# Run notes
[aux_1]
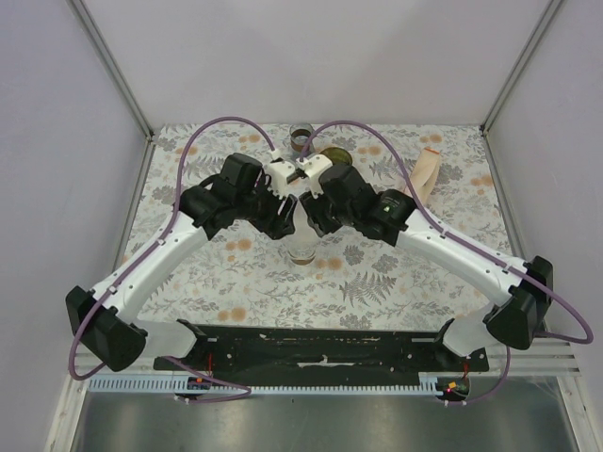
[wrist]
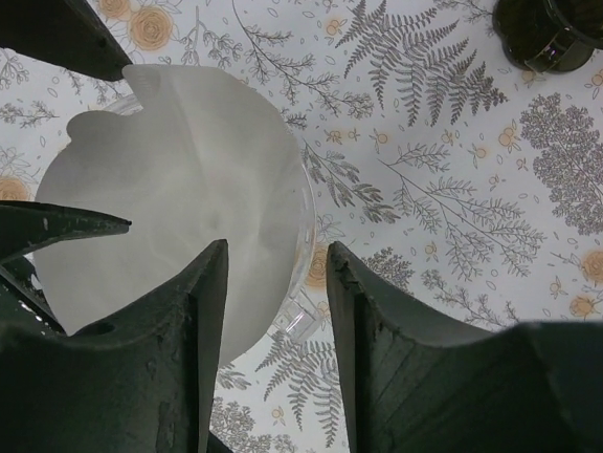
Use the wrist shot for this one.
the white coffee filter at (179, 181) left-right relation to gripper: left
